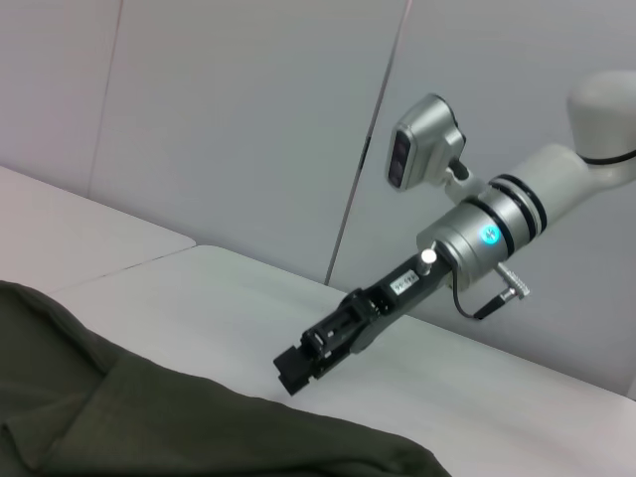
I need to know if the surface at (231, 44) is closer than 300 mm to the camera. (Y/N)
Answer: N
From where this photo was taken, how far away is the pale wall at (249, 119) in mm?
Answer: 808 mm
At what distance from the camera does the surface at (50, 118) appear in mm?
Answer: 896 mm
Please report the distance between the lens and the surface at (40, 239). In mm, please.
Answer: 682 mm
